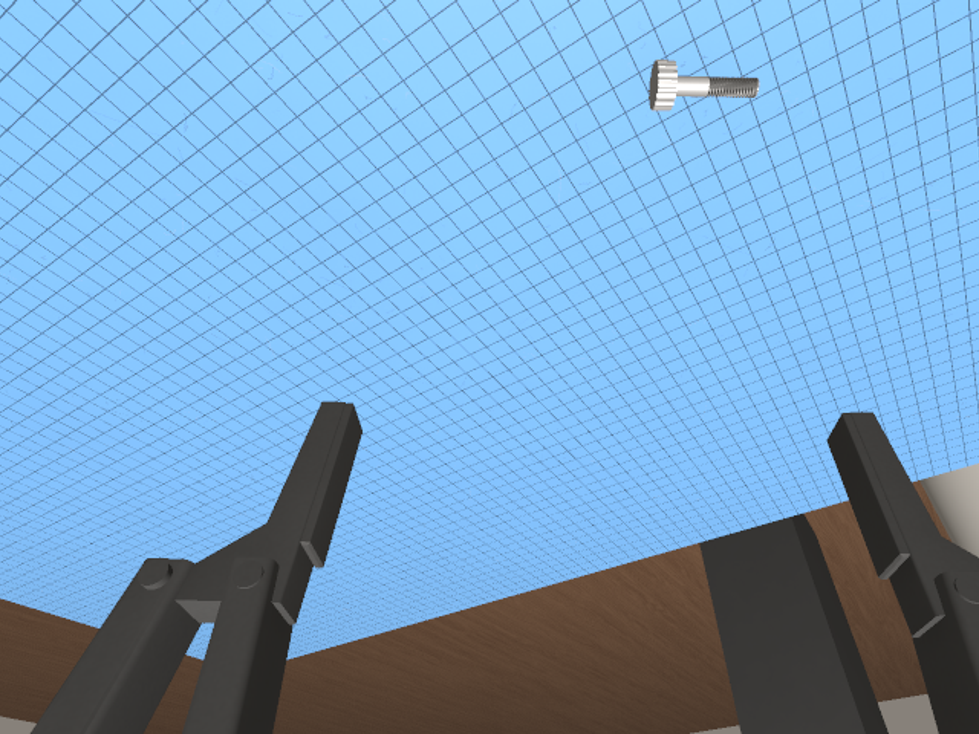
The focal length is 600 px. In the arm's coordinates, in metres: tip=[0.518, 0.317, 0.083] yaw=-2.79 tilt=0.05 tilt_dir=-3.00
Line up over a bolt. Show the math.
Bolt: at (673, 86)
Spot straight below the gripper: (566, 151)
Error right in the image ≈ 0.030 m
Error up in the image ≈ 0.027 m
Image right, in the arm's axes = (cos(yaw), sin(yaw)) = (cos(-2.79), sin(-2.79)) = (-0.939, -0.344)
Image up, in the arm's axes = (-sin(yaw), cos(yaw)) = (0.344, -0.939)
Move = error right · image right + error up · image up = 0.030 · (-0.939, -0.344) + 0.027 · (0.344, -0.939) = (-0.019, -0.036) m
Goal = tip + move = (0.518, 0.317) + (-0.019, -0.036) = (0.499, 0.281) m
Length of the move = √((-0.019)² + (-0.036)²) = 0.041 m
Lined up already (within 0.02 m)? 0.041 ≥ 0.02, so no
